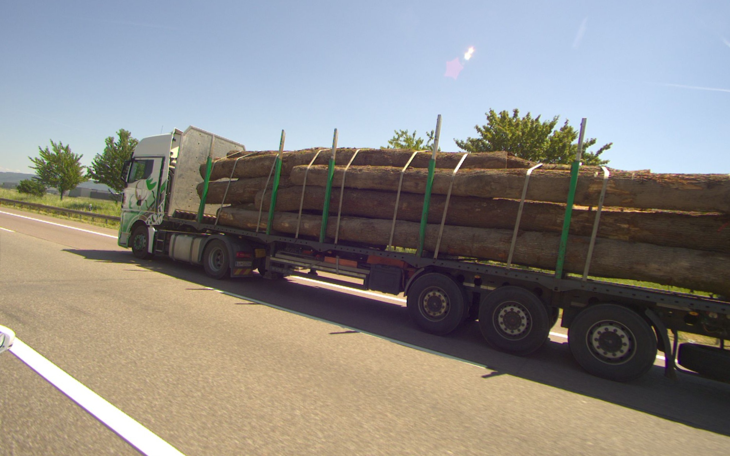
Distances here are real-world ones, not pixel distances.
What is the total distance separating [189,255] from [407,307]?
5.93 metres

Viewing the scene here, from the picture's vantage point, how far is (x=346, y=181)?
25.3ft

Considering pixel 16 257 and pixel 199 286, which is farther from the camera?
pixel 16 257

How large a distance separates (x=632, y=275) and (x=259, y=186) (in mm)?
7771

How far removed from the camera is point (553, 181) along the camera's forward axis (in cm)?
573

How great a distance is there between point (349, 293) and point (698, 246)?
23.4ft

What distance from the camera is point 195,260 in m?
9.84

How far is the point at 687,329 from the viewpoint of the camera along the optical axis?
15.7 ft

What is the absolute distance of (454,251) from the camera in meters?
6.57

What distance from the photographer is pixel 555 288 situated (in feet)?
20.0

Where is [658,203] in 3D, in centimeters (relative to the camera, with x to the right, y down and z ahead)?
(402, -46, 516)

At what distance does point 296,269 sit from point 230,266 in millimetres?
2053

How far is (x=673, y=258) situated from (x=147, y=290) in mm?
8463

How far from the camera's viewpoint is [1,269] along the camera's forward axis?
7124 millimetres

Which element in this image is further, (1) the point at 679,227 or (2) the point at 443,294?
(2) the point at 443,294

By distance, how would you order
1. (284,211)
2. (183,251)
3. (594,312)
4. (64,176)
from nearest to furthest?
(594,312), (284,211), (183,251), (64,176)

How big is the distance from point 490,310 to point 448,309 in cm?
68

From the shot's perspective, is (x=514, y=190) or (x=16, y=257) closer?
(x=514, y=190)

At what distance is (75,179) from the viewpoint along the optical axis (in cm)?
4337

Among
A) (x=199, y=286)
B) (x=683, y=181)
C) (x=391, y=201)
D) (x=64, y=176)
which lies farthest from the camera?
(x=64, y=176)

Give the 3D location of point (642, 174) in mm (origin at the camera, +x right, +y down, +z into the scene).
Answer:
(3860, -856, 5242)

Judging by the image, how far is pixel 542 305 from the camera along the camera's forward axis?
575 cm

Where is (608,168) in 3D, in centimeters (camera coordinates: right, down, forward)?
(412, -115, 638)
